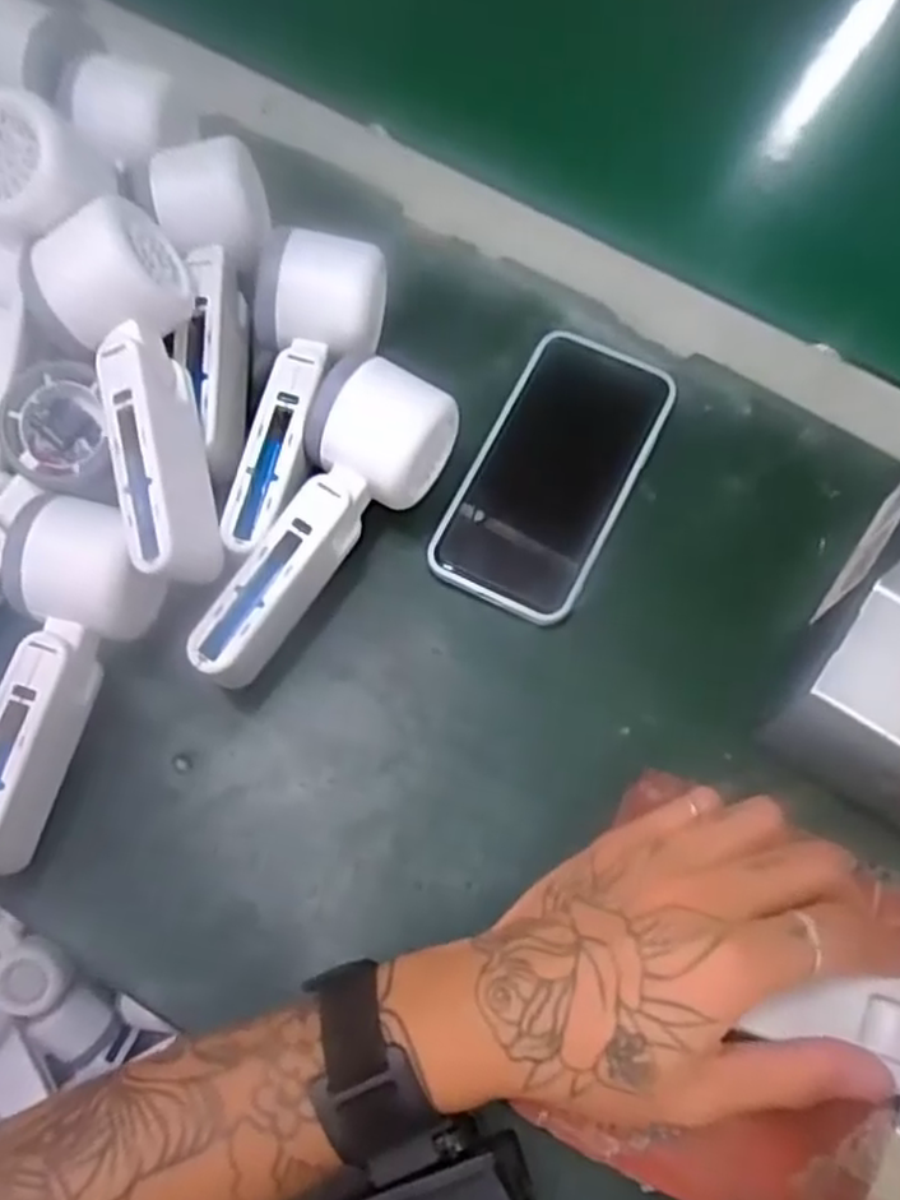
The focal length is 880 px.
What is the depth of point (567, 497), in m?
0.43
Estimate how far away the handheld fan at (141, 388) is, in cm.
38.2
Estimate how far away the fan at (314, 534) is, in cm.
40.1
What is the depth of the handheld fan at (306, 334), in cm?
41.9
